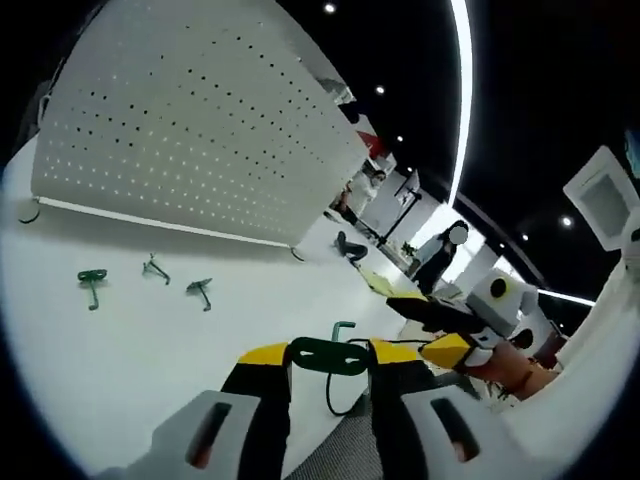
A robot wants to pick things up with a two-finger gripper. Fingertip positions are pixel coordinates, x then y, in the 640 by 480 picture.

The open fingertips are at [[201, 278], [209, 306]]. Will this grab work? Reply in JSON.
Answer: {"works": true}

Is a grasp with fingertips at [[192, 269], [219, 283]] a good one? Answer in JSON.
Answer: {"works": false, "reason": "misses"}

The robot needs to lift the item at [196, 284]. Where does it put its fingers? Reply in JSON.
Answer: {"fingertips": [[185, 279], [214, 296]]}

